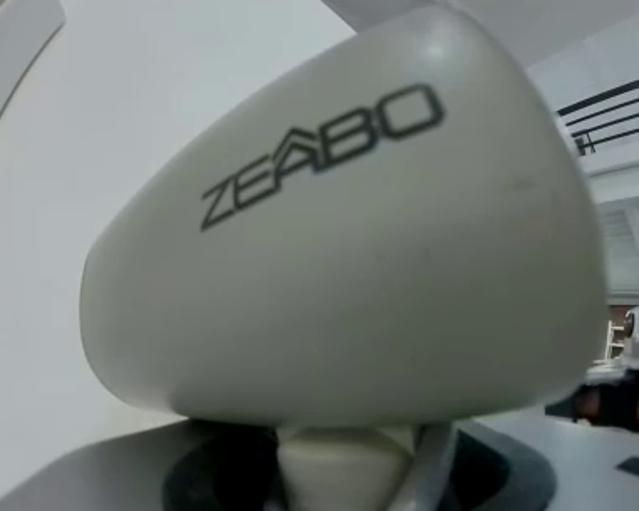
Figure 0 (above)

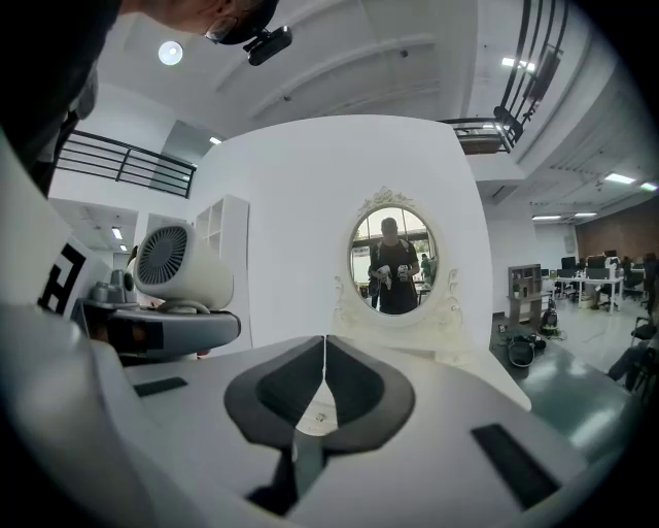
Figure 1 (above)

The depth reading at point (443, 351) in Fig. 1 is 50.1 centimetres.
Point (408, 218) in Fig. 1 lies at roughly 72.9 centimetres from the camera.
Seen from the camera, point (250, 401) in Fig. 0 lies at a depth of 5.8 centimetres.
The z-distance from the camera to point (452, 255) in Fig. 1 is 60.7 centimetres.
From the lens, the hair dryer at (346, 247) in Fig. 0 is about 3.9 centimetres away.
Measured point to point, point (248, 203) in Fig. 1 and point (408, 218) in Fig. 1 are 138.3 centimetres apart.
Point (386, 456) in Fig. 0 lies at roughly 5.3 centimetres from the camera.
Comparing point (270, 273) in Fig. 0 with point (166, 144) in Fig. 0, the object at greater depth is point (166, 144) in Fig. 0.
